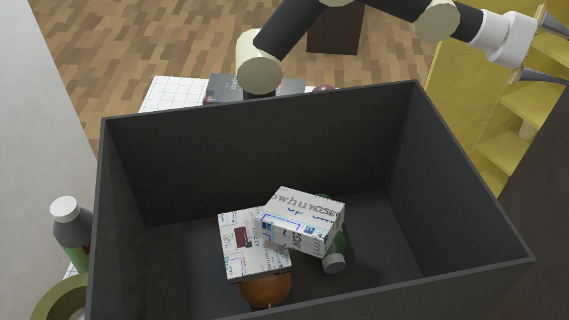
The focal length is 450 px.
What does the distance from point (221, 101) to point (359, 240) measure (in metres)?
0.347

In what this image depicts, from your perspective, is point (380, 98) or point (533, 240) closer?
point (380, 98)

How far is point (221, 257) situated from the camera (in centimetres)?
62.9

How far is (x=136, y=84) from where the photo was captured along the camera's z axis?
2.215 meters

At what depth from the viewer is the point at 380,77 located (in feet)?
7.532

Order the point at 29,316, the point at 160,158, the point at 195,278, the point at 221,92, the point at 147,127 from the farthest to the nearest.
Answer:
1. the point at 29,316
2. the point at 221,92
3. the point at 195,278
4. the point at 160,158
5. the point at 147,127

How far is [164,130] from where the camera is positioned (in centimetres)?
52.8

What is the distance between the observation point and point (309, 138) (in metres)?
0.591

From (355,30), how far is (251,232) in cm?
196.5

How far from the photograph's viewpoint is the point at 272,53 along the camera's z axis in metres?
0.592

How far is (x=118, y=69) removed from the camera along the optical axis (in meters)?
2.290

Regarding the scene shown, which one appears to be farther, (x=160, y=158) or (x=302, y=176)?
(x=302, y=176)

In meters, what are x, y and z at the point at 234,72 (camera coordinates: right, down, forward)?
(-0.260, -0.453, 2.297)

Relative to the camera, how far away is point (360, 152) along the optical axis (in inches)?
25.01

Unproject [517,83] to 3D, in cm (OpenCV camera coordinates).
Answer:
(77.3, -25.4, 147.9)

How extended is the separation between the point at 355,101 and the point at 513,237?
0.240 metres

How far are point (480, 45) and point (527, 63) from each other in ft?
3.006
